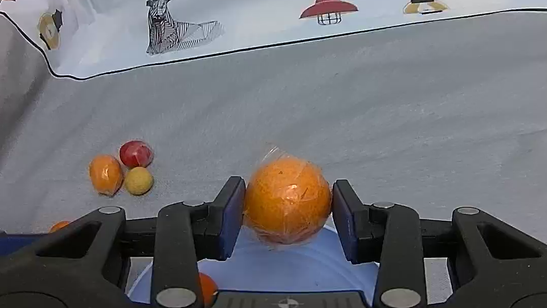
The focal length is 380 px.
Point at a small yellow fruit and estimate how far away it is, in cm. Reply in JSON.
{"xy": [138, 180], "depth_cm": 33.8}
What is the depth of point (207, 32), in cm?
54.4
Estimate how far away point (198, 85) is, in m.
0.459
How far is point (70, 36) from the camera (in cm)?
56.4
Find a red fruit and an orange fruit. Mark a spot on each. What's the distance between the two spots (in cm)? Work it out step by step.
Red fruit: at (135, 152), depth: about 36.1 cm
Orange fruit: at (288, 198), depth: about 12.8 cm
Gap across the image: about 15.8 cm
Depth gap = 36.1 - 12.8 = 23.3 cm
Distance = sqrt(gap across the image^2 + depth gap^2) = sqrt(15.8^2 + 23.3^2) = 28.2 cm
